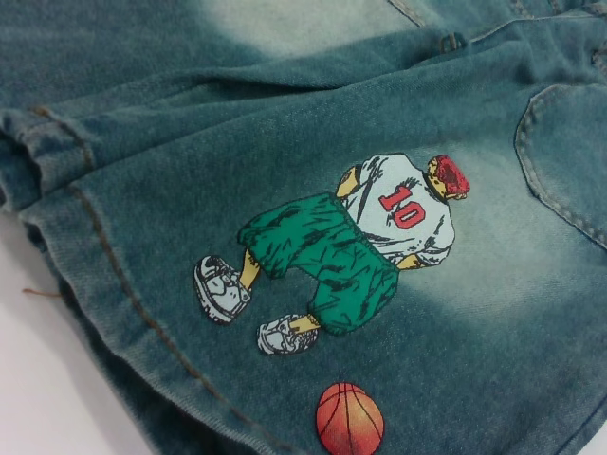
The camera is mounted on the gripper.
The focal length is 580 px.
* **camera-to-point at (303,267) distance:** 22.2 cm
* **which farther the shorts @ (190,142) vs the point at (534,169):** The point at (534,169)
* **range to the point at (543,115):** 35.0 cm
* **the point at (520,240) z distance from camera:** 29.5 cm
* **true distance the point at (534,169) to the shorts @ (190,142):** 21.3 cm
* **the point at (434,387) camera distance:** 22.6 cm
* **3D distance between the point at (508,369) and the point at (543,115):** 17.4 cm
